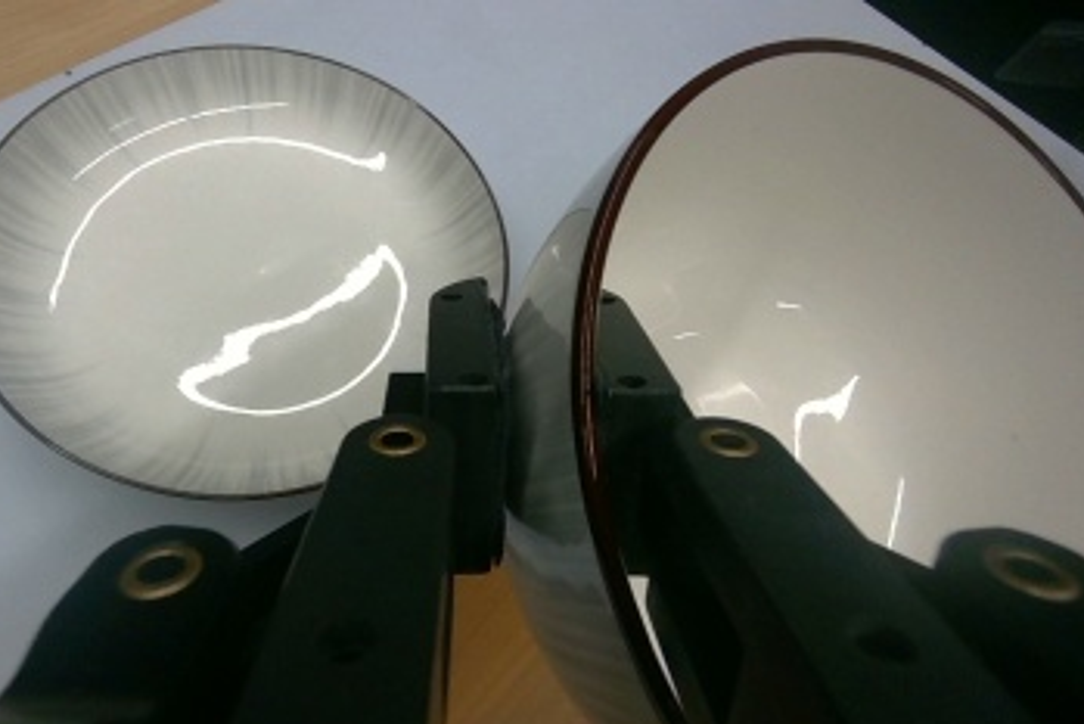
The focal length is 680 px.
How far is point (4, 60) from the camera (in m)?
0.301
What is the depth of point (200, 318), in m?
0.245
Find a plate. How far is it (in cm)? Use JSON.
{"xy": [231, 262], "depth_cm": 25.7}
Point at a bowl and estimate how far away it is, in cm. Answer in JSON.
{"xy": [877, 355], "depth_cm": 16.5}
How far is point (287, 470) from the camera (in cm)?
21.3
